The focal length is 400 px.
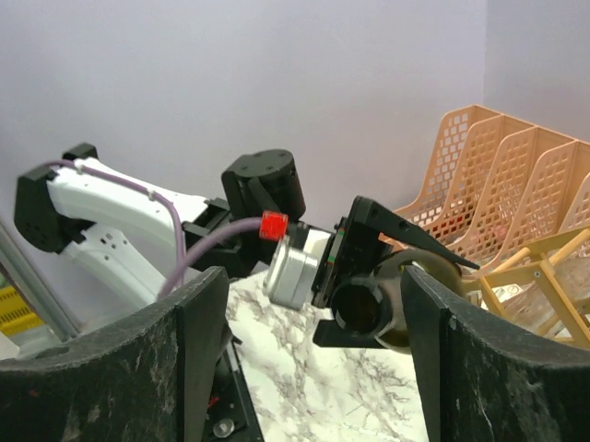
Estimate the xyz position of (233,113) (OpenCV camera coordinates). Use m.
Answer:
(-0.113, -0.203, 0.769)

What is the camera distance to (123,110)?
70.9cm

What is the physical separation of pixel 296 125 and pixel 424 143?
0.334m

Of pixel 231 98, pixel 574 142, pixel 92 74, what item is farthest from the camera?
pixel 231 98

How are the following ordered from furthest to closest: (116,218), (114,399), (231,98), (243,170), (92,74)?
(231,98) → (92,74) → (116,218) → (243,170) → (114,399)

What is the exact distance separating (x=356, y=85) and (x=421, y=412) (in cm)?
62.1

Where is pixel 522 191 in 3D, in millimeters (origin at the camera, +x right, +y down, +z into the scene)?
(436, -58, 729)

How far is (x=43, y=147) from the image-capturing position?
0.696 m

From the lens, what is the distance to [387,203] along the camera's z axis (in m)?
0.991

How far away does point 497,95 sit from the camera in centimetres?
89.3

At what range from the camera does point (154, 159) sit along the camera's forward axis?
0.761m

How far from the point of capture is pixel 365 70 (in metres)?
0.815

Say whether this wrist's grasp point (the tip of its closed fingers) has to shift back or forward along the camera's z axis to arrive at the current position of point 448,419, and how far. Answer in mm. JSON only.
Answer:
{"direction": "back", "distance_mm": 60}

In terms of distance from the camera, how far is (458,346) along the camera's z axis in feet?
0.267

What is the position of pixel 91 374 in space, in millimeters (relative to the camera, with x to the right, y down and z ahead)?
(-32, 25, 66)

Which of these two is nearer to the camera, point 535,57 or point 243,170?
point 243,170

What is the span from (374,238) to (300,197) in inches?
3.58

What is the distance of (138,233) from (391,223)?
0.295 metres

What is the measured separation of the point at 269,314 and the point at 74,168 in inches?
17.45

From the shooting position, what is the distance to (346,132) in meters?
0.864

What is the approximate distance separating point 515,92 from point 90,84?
835 millimetres

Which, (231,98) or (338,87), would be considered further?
(338,87)

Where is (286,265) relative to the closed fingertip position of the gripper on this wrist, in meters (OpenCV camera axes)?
(-0.014, 0.011, 0.130)

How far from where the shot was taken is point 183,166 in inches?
30.89

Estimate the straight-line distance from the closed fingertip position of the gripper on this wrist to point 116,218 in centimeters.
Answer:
38.7

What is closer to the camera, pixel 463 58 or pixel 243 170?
pixel 243 170

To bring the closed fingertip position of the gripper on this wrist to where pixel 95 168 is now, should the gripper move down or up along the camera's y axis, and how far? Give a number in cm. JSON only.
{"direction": "up", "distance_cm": 8.0}
